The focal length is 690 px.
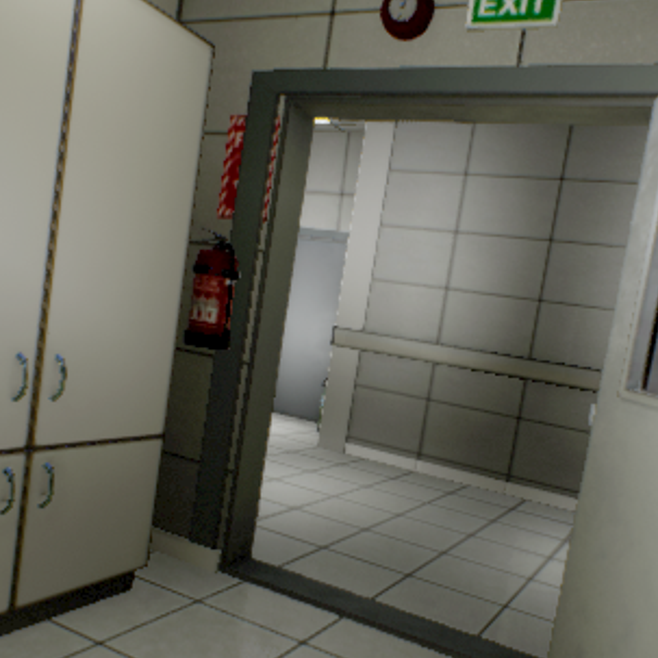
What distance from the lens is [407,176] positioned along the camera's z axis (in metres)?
6.28

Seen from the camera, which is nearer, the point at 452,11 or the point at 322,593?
the point at 452,11

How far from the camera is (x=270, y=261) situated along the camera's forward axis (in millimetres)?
3075

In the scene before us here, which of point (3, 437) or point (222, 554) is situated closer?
point (3, 437)

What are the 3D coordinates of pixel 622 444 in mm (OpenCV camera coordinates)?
(862, 341, 1953)

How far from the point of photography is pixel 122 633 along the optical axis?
240 cm

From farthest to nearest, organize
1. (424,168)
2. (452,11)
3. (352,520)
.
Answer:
(424,168), (352,520), (452,11)

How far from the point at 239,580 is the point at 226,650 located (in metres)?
0.64

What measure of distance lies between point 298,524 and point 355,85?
2.38m

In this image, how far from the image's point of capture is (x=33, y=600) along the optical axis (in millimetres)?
2306

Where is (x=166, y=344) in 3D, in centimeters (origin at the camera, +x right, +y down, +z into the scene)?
(-61, 7, 270)

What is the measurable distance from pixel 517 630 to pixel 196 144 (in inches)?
93.6

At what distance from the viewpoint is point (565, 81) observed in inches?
96.9

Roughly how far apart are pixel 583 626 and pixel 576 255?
13.1 feet

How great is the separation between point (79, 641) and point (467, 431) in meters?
4.07

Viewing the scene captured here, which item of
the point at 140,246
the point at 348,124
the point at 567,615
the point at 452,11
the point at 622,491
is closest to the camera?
the point at 622,491

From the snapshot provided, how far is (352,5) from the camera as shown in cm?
293

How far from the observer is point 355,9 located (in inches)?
115

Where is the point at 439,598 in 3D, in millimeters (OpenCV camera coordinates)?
(523, 1264, 3104)

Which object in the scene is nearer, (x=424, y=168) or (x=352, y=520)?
(x=352, y=520)

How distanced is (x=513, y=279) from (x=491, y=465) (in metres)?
1.57

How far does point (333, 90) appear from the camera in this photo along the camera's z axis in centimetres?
293

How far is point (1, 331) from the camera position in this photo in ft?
6.92
